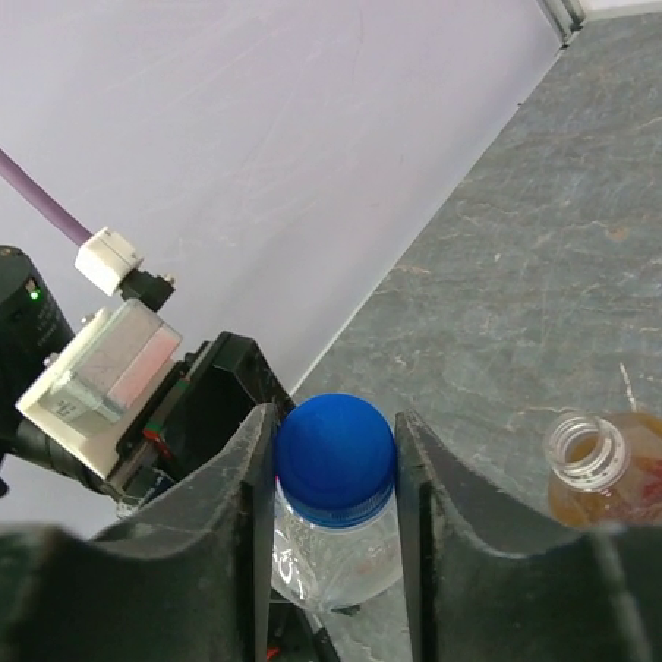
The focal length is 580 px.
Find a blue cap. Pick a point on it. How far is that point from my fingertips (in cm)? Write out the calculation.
Where the fingertips would meet: at (337, 421), depth ~ 14.9 cm
Blue cap: at (334, 450), depth ~ 13.4 cm
Ahead = object depth - fingertip depth = 13.4 - 14.9 = -1.5 cm
Right of the fingertips ~ -0.1 cm
Down from the fingertips ~ 0.5 cm
Distance = sqrt(ahead**2 + right**2 + down**2) = sqrt((-1.5)**2 + (-0.1)**2 + 0.5**2) = 1.6 cm
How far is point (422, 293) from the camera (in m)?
0.657
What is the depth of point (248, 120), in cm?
66.0
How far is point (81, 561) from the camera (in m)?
0.041
